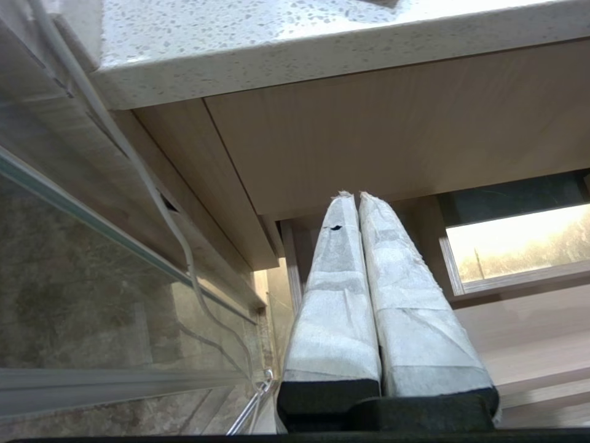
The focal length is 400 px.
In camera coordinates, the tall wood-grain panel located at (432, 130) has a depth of 42.0 cm.
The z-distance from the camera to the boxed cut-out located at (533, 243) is 80.0 cm.
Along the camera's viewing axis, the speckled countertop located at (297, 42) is 25.8 cm out.
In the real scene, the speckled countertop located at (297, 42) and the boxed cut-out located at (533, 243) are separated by 75.0 cm, point to point.
